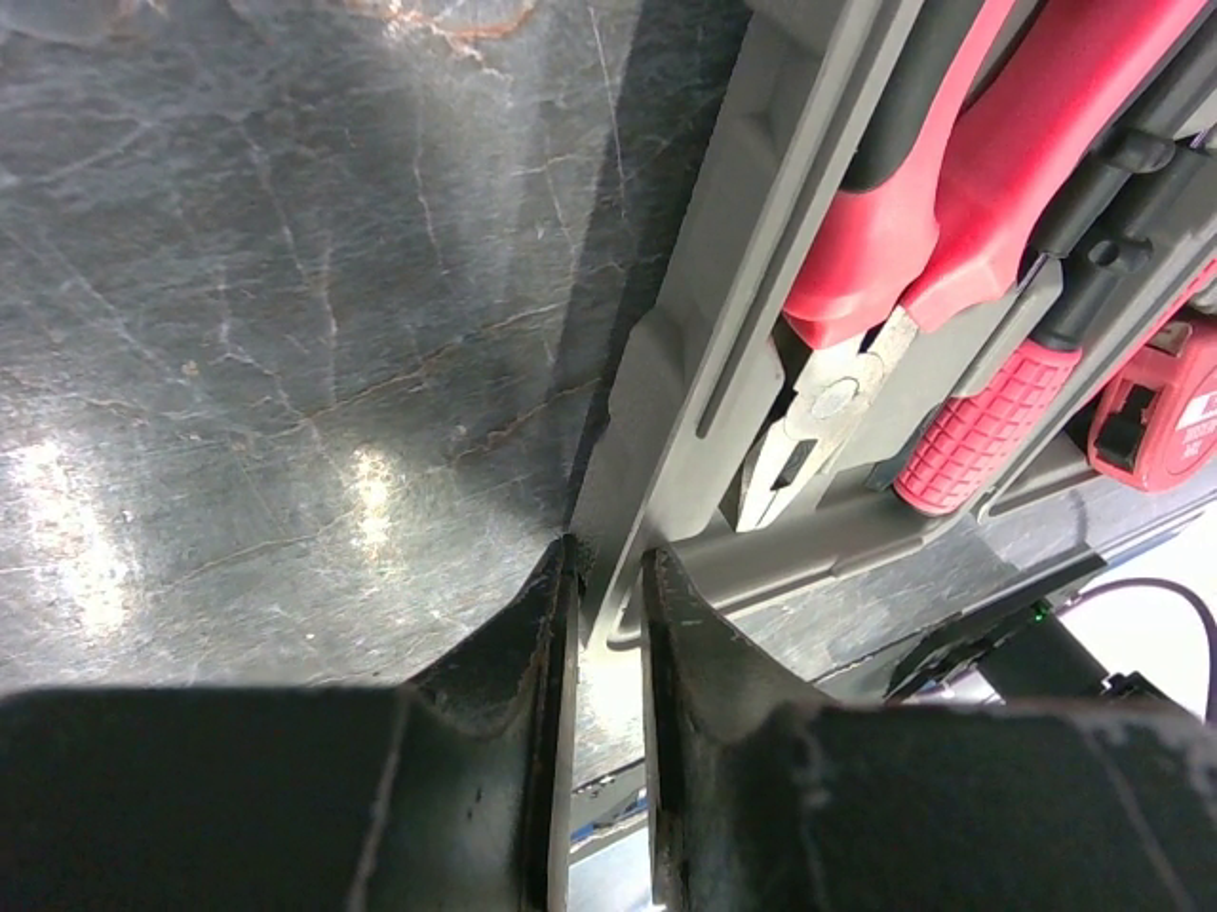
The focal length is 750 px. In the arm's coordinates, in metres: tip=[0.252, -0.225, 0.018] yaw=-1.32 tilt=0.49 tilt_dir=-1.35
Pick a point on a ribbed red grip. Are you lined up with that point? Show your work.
Ribbed red grip: pixel (974, 436)
Spot straight below the gripper: (609, 556)
Gap right in the image ≈ 0.092 m
Gap up in the image ≈ -0.004 m
Image right, in the arm's axes = (cos(yaw), sin(yaw)) = (cos(-1.32), sin(-1.32)) = (0.248, -0.969)
Image up, in the arm's axes = (-sin(yaw), cos(yaw)) = (0.969, 0.248)
Move = gap right × image right + gap up × image up = 0.092 × (0.248, -0.969) + (-0.004) × (0.969, 0.248) = (0.019, -0.090) m
New position = tip + move = (0.252, -0.225) + (0.019, -0.090) = (0.271, -0.315) m
Length of the move = √(0.019² + (-0.090)²) = 0.092 m
Lined up (within 0.02 m)? 0.092 ≥ 0.02, so no
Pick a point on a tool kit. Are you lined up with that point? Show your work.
Tool kit: pixel (944, 255)
Spot straight below the gripper: (609, 556)
Gap right in the image ≈ 0.052 m
Gap up in the image ≈ 0.061 m
Image right, in the arm's axes = (cos(yaw), sin(yaw)) = (cos(-1.32), sin(-1.32)) = (0.248, -0.969)
Image up, in the arm's axes = (-sin(yaw), cos(yaw)) = (0.969, 0.248)
Move = gap right × image right + gap up × image up = 0.052 × (0.248, -0.969) + 0.061 × (0.969, 0.248) = (0.072, -0.035) m
New position = tip + move = (0.252, -0.225) + (0.072, -0.035) = (0.324, -0.260) m
Length of the move = √(0.072² + (-0.035)²) = 0.080 m
Lined up (within 0.02 m)? 0.080 ≥ 0.02, so no
